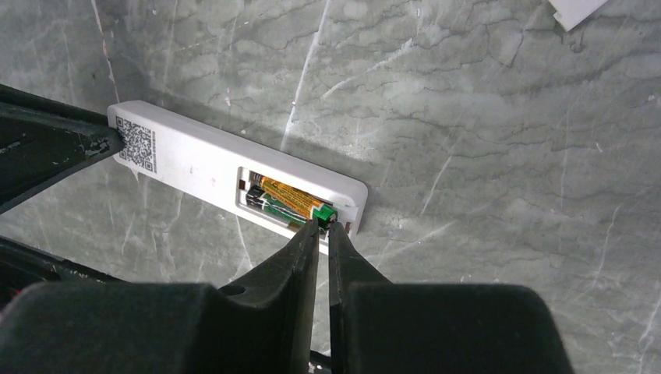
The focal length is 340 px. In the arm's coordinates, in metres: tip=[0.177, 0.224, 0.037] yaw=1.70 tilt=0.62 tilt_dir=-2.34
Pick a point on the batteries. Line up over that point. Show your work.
Batteries: at (285, 201)
Going straight down, the gripper lands at: (347, 202)
Error right in the picture ≈ -0.023 m
Error up in the picture ≈ 0.005 m
Picture right, in the arm's axes = (cos(yaw), sin(yaw)) = (cos(1.70), sin(1.70)) = (-0.129, 0.992)
Picture up, in the arm's axes = (-sin(yaw), cos(yaw)) = (-0.992, -0.129)
Move = error right × picture right + error up × picture up = -0.023 × (-0.129, 0.992) + 0.005 × (-0.992, -0.129) = (-0.002, -0.023) m
Goal = tip + move = (0.177, 0.224) + (-0.002, -0.023) = (0.175, 0.201) m
Length of the move = √((-0.002)² + (-0.023)²) = 0.023 m
Already lined up (within 0.02 m)? 0.023 ≥ 0.02, so no
